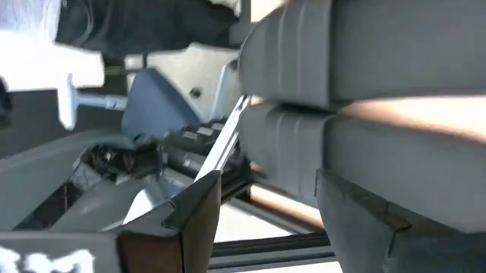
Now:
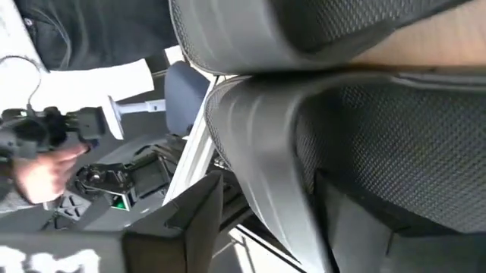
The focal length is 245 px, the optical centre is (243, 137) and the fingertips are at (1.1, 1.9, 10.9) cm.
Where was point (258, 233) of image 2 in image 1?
[250, 202]
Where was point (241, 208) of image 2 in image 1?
[241, 184]
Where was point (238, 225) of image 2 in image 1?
[232, 198]
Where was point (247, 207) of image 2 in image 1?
[247, 183]
